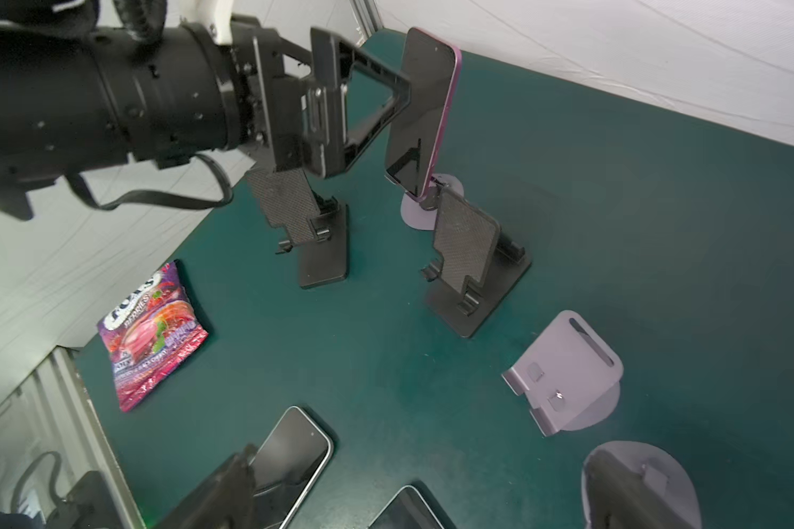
<question>How far must the arm move sideways so the gripper is aligned with the phone stand near (310, 218), in centimeters? Round it.</question>
<answer>Left by 12cm.</answer>
<question>How far forward of the tool tip is the phone stand near (310, 218), along the tool axis, in centimeters? Round it.</question>
<answer>Approx. 34cm.</answer>
